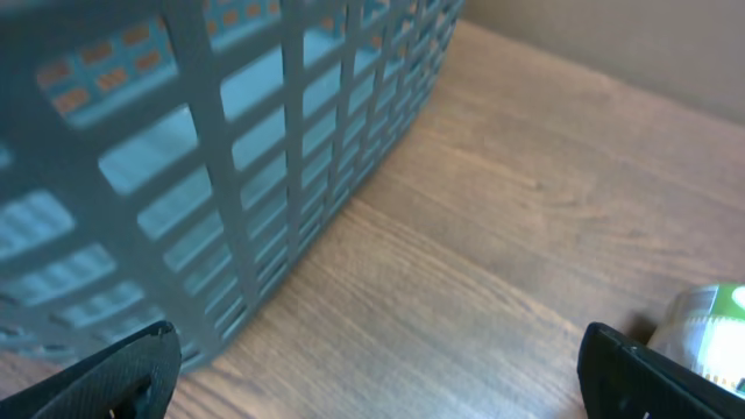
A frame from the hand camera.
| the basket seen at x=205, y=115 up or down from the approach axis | up |
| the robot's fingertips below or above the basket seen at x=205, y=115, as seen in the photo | below |
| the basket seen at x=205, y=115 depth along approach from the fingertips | 3.3 cm |
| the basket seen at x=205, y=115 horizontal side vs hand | left |
